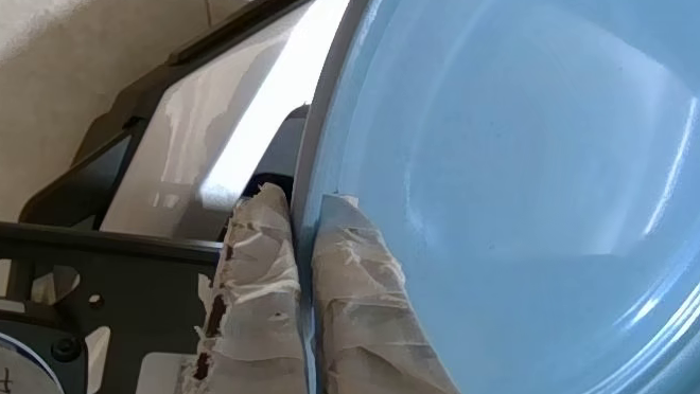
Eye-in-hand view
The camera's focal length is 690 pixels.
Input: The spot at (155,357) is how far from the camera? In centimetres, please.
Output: 29.6
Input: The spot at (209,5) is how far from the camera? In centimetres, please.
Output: 71.0
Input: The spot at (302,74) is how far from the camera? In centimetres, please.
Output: 53.3
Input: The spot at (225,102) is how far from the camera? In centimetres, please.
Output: 51.3
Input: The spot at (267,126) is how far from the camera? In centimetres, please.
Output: 52.8
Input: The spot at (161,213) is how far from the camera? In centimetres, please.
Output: 51.1
